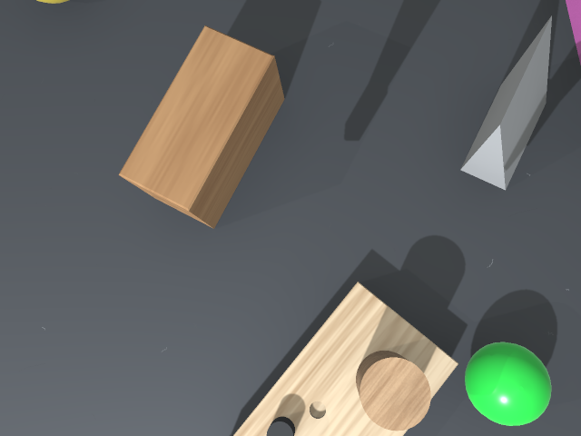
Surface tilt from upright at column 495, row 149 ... 0 degrees
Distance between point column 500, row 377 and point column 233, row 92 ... 19.6 centimetres
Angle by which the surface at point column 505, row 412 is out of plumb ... 47 degrees
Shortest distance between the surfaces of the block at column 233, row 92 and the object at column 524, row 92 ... 11.7 centimetres
